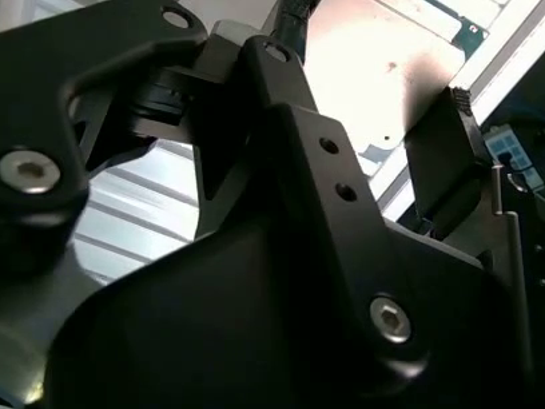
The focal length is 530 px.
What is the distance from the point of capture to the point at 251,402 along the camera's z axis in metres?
0.061

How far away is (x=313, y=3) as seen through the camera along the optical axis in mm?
135

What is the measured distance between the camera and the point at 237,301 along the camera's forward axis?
0.071 meters

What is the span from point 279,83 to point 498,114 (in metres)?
1.266

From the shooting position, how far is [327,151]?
0.092 meters

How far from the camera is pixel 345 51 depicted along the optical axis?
0.142m

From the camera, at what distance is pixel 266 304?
7.2 cm

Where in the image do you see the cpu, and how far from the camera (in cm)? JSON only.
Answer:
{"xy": [405, 20], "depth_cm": 13.4}

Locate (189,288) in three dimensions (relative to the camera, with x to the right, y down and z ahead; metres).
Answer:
(-0.010, 0.010, 0.069)

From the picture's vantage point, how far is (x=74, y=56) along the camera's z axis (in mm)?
85

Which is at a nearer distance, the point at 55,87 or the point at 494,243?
the point at 55,87

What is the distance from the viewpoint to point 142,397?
58 mm

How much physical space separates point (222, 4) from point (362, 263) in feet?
0.773

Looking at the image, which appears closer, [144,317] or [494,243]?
[144,317]

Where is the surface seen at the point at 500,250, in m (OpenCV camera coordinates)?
(0.044, 0.009, 0.099)

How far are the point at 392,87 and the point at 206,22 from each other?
0.165 meters

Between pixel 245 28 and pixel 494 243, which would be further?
pixel 245 28
